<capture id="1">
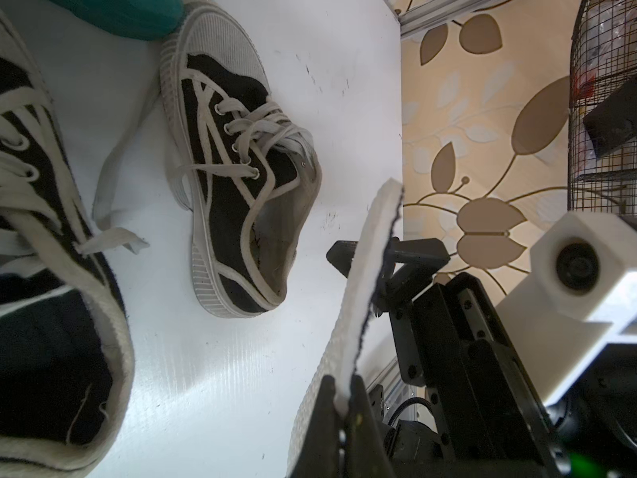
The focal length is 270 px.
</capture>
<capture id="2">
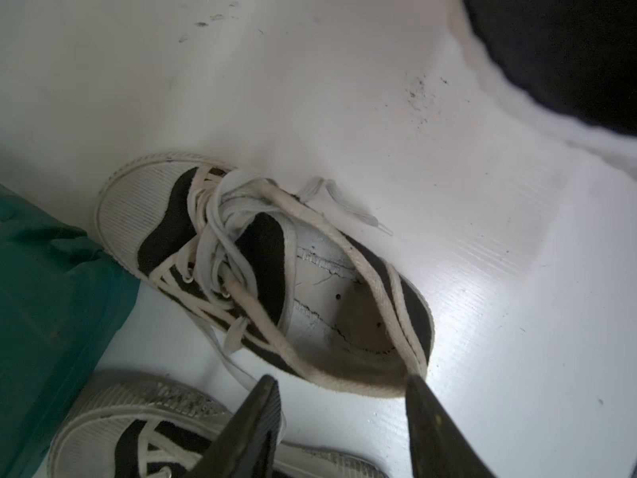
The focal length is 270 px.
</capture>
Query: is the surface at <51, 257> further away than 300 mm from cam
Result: No.
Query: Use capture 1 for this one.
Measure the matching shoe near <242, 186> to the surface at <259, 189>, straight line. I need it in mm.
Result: The segment joining the matching shoe near <242, 186> and the surface at <259, 189> has a length of 12 mm.
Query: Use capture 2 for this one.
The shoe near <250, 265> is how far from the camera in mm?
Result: The camera's distance to the shoe near <250, 265> comes out to 151 mm.
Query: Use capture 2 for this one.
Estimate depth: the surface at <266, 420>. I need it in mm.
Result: The surface at <266, 420> appears at a camera distance of 82 mm.
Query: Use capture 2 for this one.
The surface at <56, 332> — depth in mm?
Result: The depth at the surface at <56, 332> is 169 mm.
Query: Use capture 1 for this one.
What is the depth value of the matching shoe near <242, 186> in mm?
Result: The matching shoe near <242, 186> is at a depth of 197 mm.
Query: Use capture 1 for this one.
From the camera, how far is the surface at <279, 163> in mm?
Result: The surface at <279, 163> sits 230 mm from the camera.
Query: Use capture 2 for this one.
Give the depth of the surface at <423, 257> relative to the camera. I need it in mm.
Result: The surface at <423, 257> has a depth from the camera of 209 mm.
